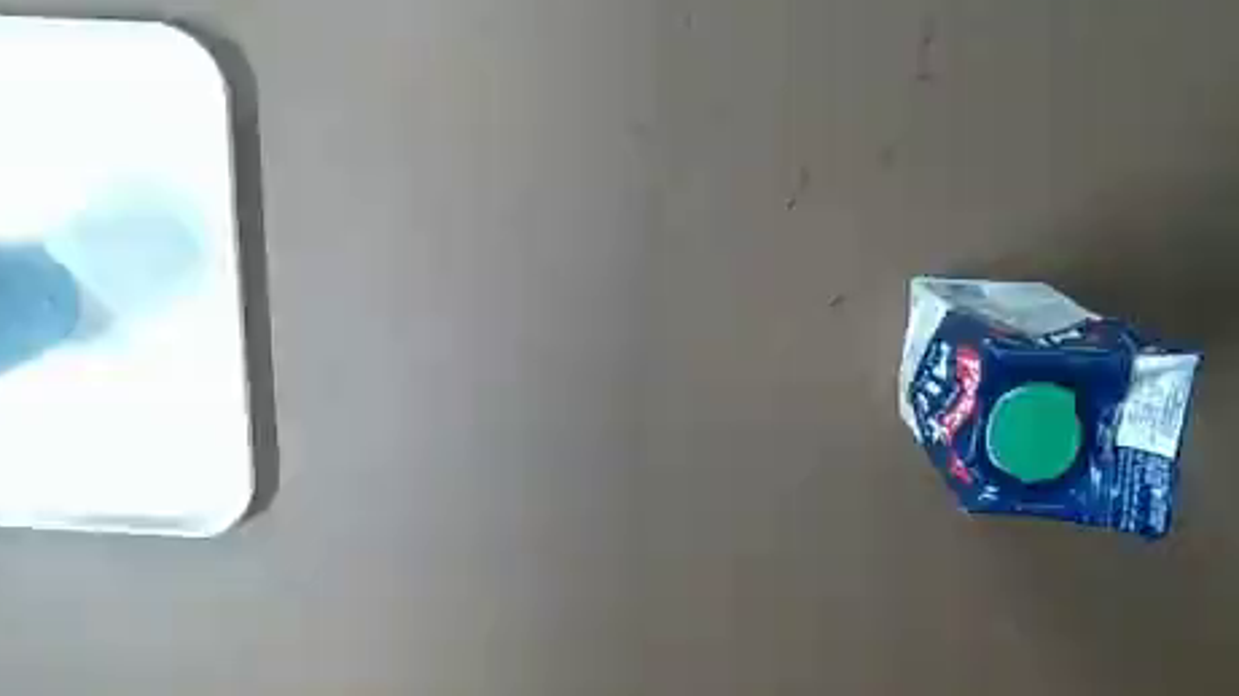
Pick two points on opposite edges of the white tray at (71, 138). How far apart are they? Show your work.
Physical span ≈ 26.6 cm
Edge pixels: (61, 20), (61, 528)
Apparent span = 528 - 20 = 508 px
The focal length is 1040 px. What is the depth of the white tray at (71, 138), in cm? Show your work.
Depth = focal length * physical span / apparent span = 1040 * 26.6 / 508 = 54.5 cm
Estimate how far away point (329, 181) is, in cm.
53.4
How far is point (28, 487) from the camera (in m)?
0.57
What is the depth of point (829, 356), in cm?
55.1
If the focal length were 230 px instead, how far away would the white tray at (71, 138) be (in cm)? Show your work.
Depth = focal length * physical span / apparent span = 230 * 26.6 / 508 = 12.0 cm
